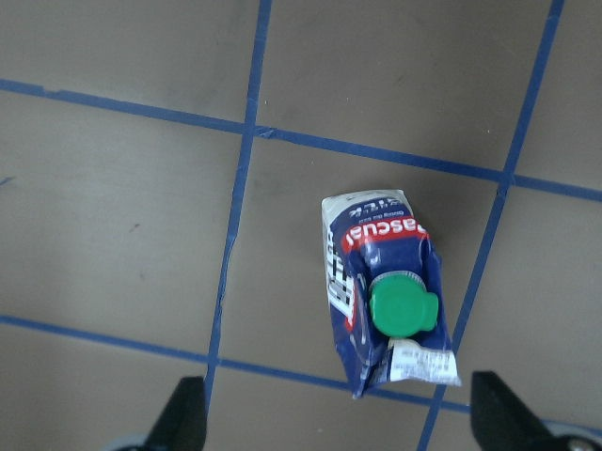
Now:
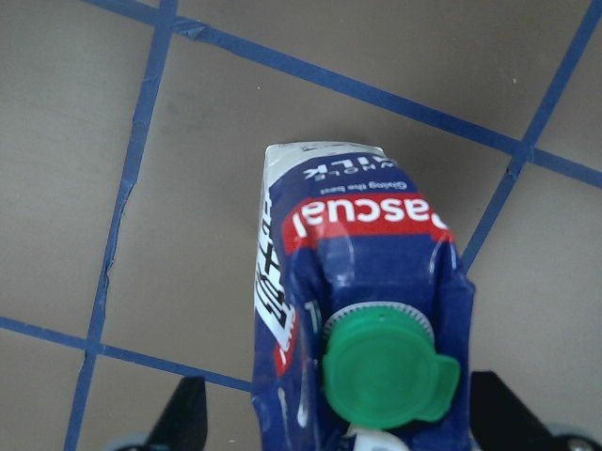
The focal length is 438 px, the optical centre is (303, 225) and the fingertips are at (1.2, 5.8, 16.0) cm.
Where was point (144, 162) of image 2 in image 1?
[241, 221]
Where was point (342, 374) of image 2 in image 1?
[380, 308]
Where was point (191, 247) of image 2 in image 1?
[277, 277]
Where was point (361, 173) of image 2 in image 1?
[379, 209]
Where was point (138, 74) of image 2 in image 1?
[234, 165]
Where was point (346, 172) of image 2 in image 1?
[372, 209]
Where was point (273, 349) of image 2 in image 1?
[344, 322]
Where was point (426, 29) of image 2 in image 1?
[419, 108]
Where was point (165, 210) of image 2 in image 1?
[257, 253]
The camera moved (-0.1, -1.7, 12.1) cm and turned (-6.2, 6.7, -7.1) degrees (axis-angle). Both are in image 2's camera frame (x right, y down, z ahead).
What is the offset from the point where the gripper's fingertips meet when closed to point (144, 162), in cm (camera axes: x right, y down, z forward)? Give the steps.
Match in image 1: (241, 221)
Lens distortion: small
Corrected for the turn = (241, 221) rotated by (6.2, -6.7, 7.1) degrees = (191, 162)
Shift in x = 191 - 144 = 47 px
Pixels from centre = 191 - 303 = -112 px
Depth = (focal length × move right - pixels from centre × move ahead) / shift = (438 × (-0.1) - (-112) × 12.1) / 47 = (-43.8 - (-1355.2)) / 47 = 1311.4 / 47 = 27.9 cm
Right of the camera = (x - centre x) × depth / focal length = (144 - 303) × 27.9 / 438 = -10.1 cm
Down from the camera = (y - centre y) × depth / focal length = (162 - 225) × 27.9 / 438 = -4.0 cm
From the fingertips = (right, down, depth) - fingertips = (-10.1, -4.0, 27.9) - (1.2, 5.8, 16.0) = (-11.3, -9.8, 11.9) cm
Between the fingers? no
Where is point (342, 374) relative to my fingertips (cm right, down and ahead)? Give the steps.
Match in image 1: (380, 308)
Lens distortion: small
Corrected for the turn = (380, 308) rotated by (6.2, -6.7, 7.1) degrees = (320, 265)
Shift in y = 265 - 374 = -109 px
Pixels from centre = 265 - 225 = 40 px
Depth = (focal length × move down - pixels from centre × move ahead) / shift = (438 × (-1.7) - 40 × 12.1) / (-109) = (-744.6 - 484) / (-109) = -1228.6 / (-109) = 11.3 cm
Right of the camera = (x - centre x) × depth / focal length = (342 - 303) × 11.3 / 438 = 1.0 cm
Down from the camera = (y - centre y) × depth / focal length = (374 - 225) × 11.3 / 438 = 3.8 cm
From the fingertips = (right, down, depth) - fingertips = (1.0, 3.8, 11.3) - (1.2, 5.8, 16.0) = (-0.2, -2.0, -4.7) cm
Between the fingers? no
